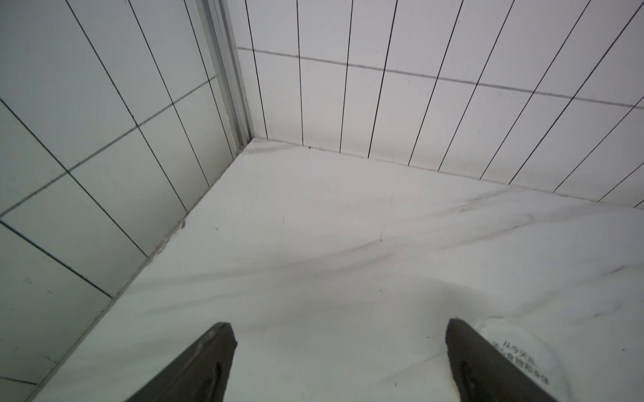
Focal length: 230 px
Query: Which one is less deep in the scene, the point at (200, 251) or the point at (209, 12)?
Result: Looking at the point at (200, 251) and the point at (209, 12), what sits nearer the lens is the point at (200, 251).
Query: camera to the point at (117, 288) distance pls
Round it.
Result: The depth at the point at (117, 288) is 28 cm.
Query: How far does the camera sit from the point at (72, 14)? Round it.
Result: The point at (72, 14) has a depth from the camera of 20 cm.
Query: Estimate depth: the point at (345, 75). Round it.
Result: From where the picture was taken, the point at (345, 75) is about 37 cm away.
